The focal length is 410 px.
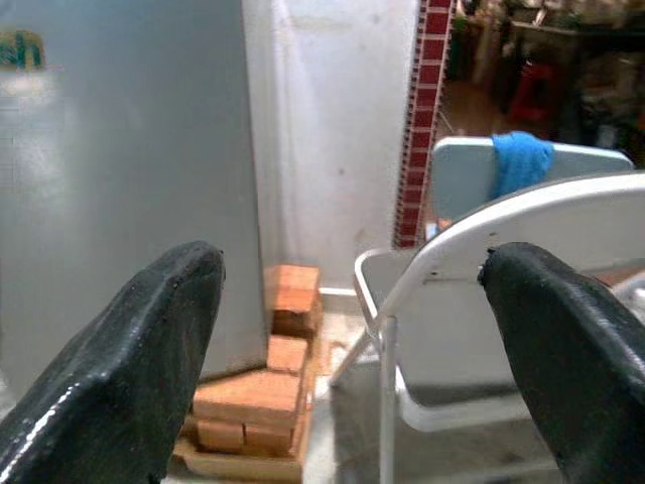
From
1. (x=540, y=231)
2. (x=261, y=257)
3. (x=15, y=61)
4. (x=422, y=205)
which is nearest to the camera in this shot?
(x=540, y=231)

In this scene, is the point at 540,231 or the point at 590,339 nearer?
the point at 590,339

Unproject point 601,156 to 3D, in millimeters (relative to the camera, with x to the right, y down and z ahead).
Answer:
(508, -151, 735)

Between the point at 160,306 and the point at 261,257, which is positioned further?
the point at 261,257

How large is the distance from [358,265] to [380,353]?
0.878 ft

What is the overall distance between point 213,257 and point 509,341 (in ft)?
0.231

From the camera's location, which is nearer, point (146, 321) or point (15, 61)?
point (146, 321)

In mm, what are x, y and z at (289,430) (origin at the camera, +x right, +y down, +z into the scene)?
(-68, 374, 786)

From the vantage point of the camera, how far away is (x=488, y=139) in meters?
0.778

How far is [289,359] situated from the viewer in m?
0.863

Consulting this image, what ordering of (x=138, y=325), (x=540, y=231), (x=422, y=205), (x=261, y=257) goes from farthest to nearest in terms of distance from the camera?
1. (x=422, y=205)
2. (x=261, y=257)
3. (x=540, y=231)
4. (x=138, y=325)

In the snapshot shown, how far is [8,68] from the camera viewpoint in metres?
0.515

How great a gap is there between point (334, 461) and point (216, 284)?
2.933ft

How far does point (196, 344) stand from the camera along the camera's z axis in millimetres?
85

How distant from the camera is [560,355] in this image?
7.1 centimetres

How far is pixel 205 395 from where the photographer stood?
79.7cm

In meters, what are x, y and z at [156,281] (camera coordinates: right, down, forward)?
(-0.031, 0.008, 0.074)

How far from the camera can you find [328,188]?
105.1cm

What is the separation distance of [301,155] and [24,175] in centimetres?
58.5

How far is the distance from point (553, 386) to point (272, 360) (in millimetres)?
829

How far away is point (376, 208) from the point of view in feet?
3.505

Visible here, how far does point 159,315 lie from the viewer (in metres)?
0.067

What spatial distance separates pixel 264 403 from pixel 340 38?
0.780m
